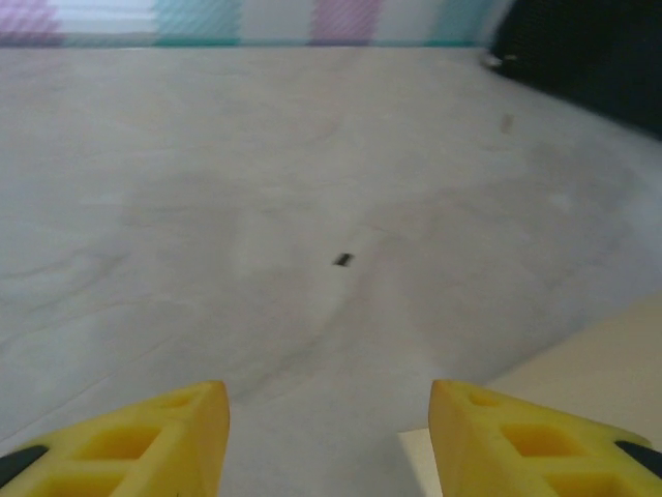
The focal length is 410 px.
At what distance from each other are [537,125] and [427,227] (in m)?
0.247

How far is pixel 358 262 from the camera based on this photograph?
0.312 m

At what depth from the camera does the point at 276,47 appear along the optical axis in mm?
477

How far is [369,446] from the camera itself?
0.788 ft

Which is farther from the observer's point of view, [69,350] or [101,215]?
[101,215]

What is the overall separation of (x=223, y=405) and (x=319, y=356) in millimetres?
178

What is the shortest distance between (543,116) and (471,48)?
147mm

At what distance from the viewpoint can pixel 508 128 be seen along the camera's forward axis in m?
0.462

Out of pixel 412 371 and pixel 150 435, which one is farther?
pixel 412 371

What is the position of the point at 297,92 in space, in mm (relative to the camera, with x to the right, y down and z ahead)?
(-28, -160, 413)

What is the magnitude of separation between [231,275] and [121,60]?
0.255m

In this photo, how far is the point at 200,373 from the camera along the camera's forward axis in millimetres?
242

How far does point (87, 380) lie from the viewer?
22.6cm

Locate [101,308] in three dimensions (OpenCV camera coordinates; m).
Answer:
(-0.138, 0.036, 0.250)

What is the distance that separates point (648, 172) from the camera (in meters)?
0.479

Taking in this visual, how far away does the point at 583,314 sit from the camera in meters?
0.334

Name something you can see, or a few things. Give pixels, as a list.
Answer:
- box (610, 352)

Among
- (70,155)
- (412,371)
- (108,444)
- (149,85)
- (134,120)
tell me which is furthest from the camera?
(149,85)
